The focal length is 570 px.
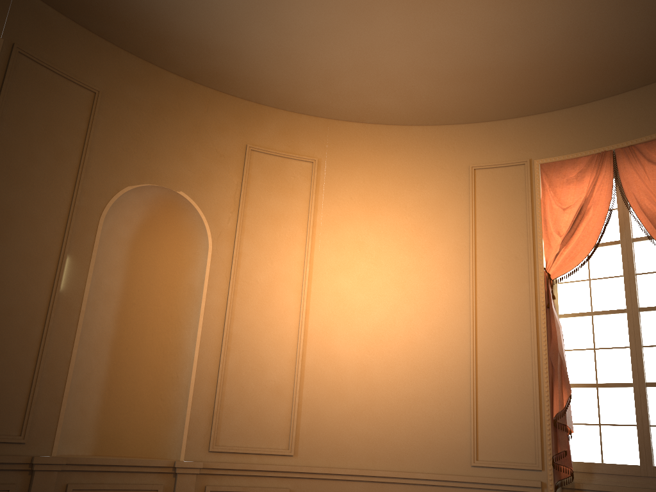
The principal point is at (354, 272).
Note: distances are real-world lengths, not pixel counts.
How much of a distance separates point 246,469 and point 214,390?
706mm

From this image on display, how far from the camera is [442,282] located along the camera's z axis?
17.5ft

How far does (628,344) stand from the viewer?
4.74 meters

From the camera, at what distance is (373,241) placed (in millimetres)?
5485

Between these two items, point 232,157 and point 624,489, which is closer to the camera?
point 624,489

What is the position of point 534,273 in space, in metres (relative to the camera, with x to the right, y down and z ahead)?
(1.62, 0.01, 5.10)

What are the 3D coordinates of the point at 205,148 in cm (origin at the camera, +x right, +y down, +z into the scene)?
(-137, -115, 526)

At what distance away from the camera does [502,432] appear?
4806 millimetres

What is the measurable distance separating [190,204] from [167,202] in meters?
0.23

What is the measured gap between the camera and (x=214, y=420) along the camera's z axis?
469 centimetres

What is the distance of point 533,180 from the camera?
5.36 metres

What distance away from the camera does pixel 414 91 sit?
530cm

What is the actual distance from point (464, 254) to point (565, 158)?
1280 millimetres

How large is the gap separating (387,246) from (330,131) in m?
1.35

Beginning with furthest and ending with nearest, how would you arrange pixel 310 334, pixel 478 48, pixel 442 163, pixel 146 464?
1. pixel 442 163
2. pixel 310 334
3. pixel 478 48
4. pixel 146 464

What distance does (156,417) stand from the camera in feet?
15.8

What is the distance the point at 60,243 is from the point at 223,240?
134 cm

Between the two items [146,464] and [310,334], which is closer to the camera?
[146,464]

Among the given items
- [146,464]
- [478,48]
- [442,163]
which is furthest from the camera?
[442,163]

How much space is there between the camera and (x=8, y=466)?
3.80 metres

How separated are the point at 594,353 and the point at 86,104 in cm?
472

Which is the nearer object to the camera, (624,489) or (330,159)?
(624,489)

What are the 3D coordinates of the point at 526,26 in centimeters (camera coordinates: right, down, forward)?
(134, -191, 442)
